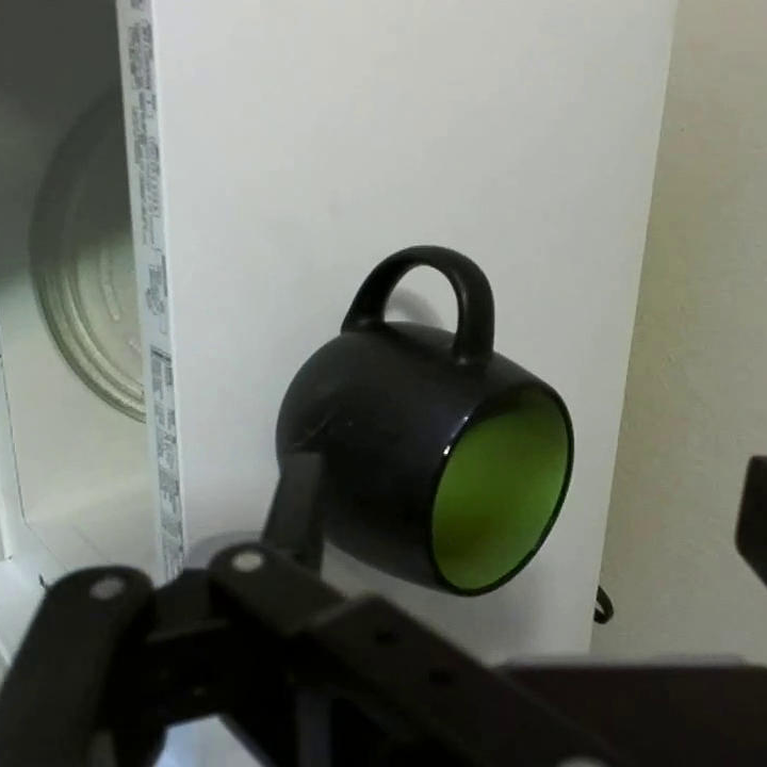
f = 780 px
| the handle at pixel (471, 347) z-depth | 31.0 cm |
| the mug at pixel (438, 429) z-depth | 28.6 cm |
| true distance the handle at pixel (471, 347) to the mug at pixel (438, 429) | 4.2 cm |
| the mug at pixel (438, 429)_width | 12.3 cm |
